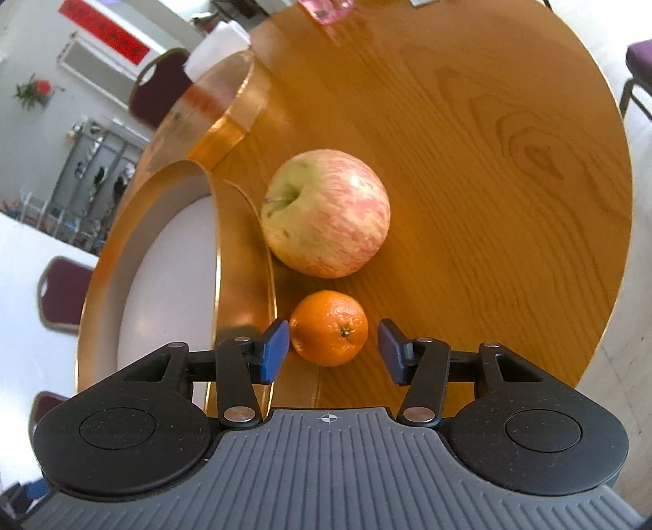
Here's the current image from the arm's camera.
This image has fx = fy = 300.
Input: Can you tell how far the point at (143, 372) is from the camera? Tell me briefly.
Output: About 7.4cm from the camera.
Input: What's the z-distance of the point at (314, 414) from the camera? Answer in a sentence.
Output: The camera is 6.0cm from the point at (314, 414).
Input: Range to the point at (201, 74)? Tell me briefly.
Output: Roughly 55.0cm from the viewpoint.
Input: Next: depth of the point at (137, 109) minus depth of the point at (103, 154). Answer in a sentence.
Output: That's about -112.7cm.
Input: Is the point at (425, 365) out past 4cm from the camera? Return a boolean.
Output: True
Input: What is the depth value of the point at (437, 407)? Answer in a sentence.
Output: The camera is 6.1cm from the point at (437, 407).
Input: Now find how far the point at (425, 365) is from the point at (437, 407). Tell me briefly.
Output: roughly 2.0cm
